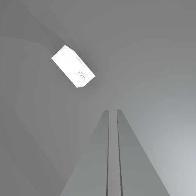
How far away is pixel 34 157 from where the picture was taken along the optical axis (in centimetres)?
31.2

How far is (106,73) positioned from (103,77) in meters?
0.010

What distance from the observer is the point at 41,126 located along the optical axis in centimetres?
30.0

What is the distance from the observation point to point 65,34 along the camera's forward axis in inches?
10.57

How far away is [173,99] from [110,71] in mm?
130

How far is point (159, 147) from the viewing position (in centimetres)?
27.1

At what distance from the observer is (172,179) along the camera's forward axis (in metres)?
0.275

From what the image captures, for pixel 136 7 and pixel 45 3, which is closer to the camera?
pixel 136 7

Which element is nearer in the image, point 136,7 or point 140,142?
point 136,7

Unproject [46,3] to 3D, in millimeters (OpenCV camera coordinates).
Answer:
(-94, -173, 266)

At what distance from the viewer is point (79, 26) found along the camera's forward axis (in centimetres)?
26.3

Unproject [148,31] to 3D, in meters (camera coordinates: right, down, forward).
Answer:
(0.092, -0.120, 0.246)

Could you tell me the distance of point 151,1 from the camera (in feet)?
0.785

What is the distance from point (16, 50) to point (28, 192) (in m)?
0.307

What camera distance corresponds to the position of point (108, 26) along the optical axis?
25.5 centimetres

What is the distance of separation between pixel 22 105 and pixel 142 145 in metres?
0.259

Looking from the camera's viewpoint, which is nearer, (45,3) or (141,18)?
(141,18)
